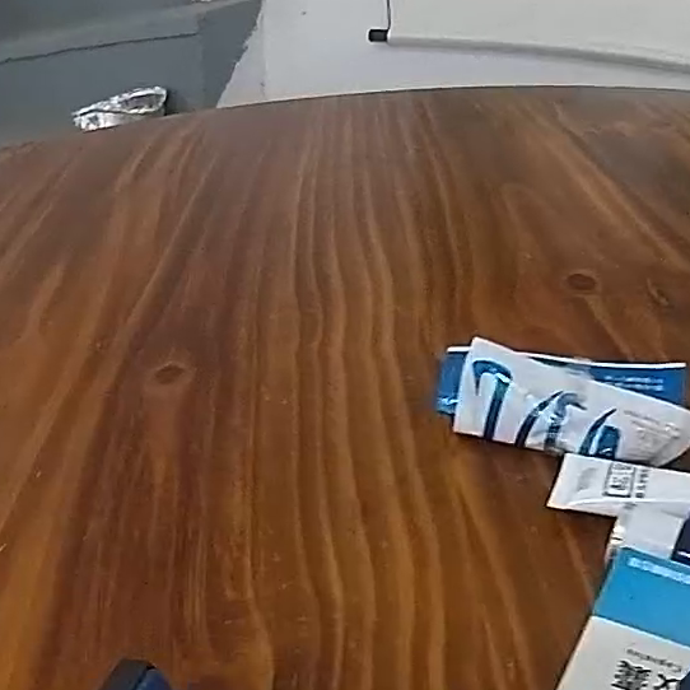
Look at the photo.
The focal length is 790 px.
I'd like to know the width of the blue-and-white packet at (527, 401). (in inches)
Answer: approx. 1 inch
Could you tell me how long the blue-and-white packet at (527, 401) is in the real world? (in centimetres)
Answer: approx. 8 centimetres
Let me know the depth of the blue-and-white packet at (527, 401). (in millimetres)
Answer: approx. 272 millimetres
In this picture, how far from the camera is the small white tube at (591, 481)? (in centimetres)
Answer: approx. 25 centimetres
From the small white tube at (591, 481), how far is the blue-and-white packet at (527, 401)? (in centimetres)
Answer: approx. 4 centimetres
